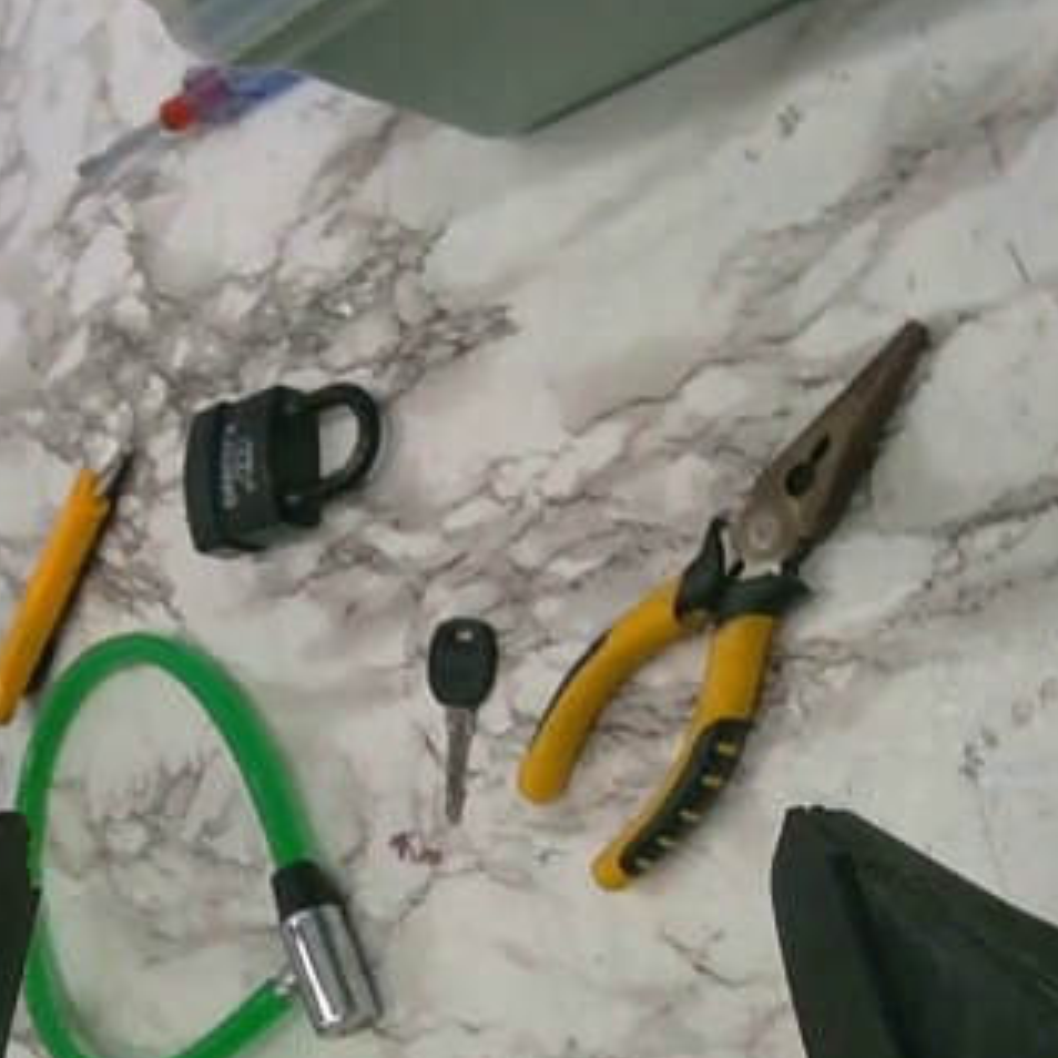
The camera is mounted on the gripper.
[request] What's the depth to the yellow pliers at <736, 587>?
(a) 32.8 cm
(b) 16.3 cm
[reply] a
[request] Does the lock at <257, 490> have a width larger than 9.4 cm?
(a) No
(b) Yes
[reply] a
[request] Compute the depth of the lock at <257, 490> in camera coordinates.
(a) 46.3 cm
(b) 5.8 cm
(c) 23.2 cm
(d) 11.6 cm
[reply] a
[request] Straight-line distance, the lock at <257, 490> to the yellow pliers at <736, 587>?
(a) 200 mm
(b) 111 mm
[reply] a
